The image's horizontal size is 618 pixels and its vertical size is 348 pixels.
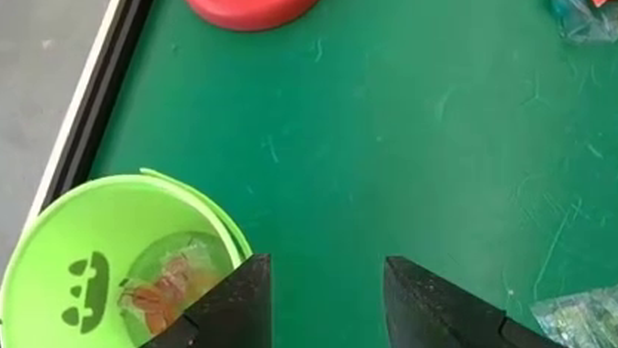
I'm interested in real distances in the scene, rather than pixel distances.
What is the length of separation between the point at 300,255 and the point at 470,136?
161mm

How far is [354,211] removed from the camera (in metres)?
0.38

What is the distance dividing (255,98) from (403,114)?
0.402ft

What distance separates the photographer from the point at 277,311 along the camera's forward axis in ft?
1.19

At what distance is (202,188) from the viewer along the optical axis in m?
0.39

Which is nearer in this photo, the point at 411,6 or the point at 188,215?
the point at 188,215

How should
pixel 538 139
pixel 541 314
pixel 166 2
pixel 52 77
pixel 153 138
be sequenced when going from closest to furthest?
pixel 541 314 → pixel 538 139 → pixel 153 138 → pixel 166 2 → pixel 52 77

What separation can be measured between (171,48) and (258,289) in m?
0.38

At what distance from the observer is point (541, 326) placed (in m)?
0.34

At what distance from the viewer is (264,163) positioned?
0.39 metres

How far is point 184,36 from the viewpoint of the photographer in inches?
16.72

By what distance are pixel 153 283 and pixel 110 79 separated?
179 mm

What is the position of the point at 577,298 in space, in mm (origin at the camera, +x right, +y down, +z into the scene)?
(186, 87, 337)

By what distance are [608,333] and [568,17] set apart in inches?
9.47

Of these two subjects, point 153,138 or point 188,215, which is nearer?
point 188,215

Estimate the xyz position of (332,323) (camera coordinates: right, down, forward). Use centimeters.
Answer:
(1.7, 11.2, 35.7)

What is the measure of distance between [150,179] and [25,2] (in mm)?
1512

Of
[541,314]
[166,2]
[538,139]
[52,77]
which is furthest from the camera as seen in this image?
[52,77]

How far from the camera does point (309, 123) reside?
39.5 cm

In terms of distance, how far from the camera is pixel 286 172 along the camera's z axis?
0.39m

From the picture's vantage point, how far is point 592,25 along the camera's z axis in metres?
0.39

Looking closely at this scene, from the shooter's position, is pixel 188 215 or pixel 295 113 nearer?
pixel 188 215

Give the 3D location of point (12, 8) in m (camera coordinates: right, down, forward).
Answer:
(-0.920, -0.515, 1.451)
